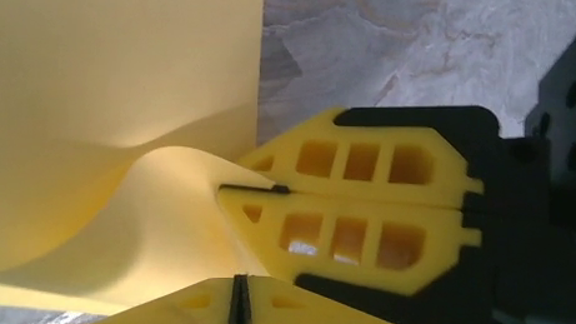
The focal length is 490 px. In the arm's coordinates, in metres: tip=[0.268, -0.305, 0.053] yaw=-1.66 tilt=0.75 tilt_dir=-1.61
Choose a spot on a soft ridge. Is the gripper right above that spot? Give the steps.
Soft ridge: pixel (165, 180)
Going straight down, the gripper lands at: (126, 212)
Offset right in the image ≈ 0.012 m
Offset up in the image ≈ 0.004 m
Image right, in the arm's axes = (cos(yaw), sin(yaw)) = (cos(-1.66), sin(-1.66)) = (-0.089, -0.996)
Image up, in the arm's axes = (-sin(yaw), cos(yaw)) = (0.996, -0.089)
Move = offset right × image right + offset up × image up = 0.012 × (-0.089, -0.996) + 0.004 × (0.996, -0.089) = (0.003, -0.012) m
Goal = tip + move = (0.268, -0.305) + (0.003, -0.012) = (0.271, -0.317) m
Distance to move = √(0.003² + (-0.012)²) = 0.012 m
Lined up (within 0.02 m)? 0.012 < 0.02, so yes
